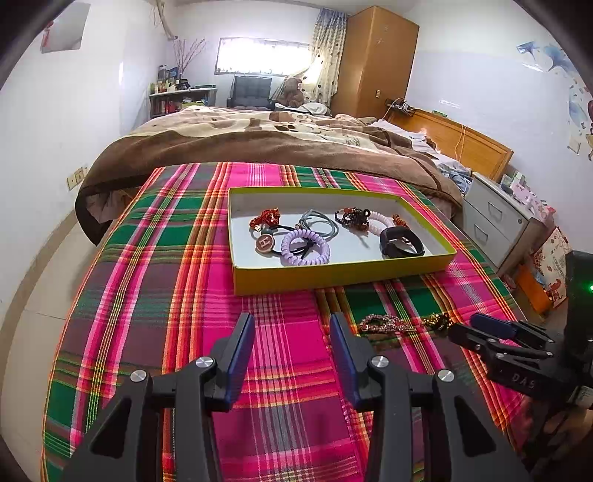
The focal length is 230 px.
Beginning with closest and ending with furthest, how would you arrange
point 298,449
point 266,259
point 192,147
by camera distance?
1. point 298,449
2. point 266,259
3. point 192,147

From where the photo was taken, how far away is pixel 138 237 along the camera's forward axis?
0.740ft

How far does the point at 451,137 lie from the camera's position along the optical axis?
4.145 ft

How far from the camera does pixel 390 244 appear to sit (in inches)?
10.02

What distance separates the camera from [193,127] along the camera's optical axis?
743mm

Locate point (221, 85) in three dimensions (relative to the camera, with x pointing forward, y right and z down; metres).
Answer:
(2.107, -0.904, -2.165)

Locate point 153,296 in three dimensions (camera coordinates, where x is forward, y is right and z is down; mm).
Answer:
(174, -125, 33)

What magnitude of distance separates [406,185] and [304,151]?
16.67 inches

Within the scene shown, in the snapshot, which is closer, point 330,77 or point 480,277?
point 480,277

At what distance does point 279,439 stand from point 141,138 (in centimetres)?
91.8

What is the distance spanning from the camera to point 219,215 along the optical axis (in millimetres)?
283

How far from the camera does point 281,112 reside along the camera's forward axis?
1304 mm

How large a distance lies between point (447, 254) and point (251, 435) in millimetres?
282

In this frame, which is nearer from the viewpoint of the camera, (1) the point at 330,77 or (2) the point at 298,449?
(2) the point at 298,449

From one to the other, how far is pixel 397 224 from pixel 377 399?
312 mm

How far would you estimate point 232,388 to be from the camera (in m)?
0.071

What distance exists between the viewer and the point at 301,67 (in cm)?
209.1

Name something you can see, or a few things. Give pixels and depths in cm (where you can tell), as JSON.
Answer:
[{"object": "wardrobe", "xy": [374, 59]}, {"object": "black wristband", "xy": [402, 243]}, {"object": "pink beaded bracelet", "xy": [384, 323]}, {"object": "purple coil tie", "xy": [305, 247]}, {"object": "brown blanket", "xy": [267, 141], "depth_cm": 78.8}, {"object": "yellow-green tray", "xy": [334, 276], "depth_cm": 20.4}]
